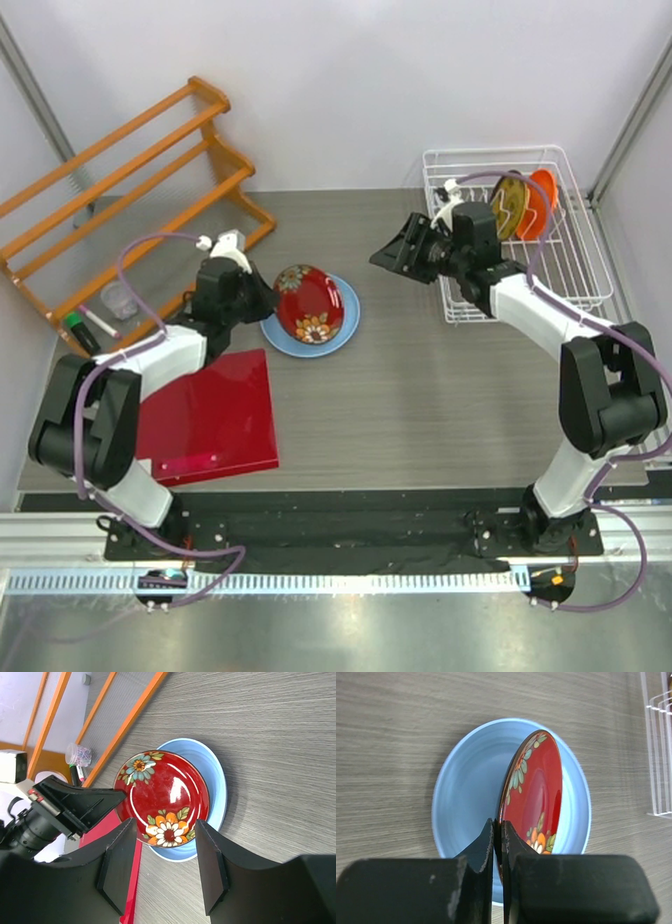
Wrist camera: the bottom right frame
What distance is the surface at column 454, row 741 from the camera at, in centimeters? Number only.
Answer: 21.6
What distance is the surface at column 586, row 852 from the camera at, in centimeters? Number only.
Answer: 29.8
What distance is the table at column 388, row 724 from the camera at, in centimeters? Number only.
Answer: 18.7
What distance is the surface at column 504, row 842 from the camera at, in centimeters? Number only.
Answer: 10.2
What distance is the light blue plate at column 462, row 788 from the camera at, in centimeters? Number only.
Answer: 21.3
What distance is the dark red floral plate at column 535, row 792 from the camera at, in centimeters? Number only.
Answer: 19.7
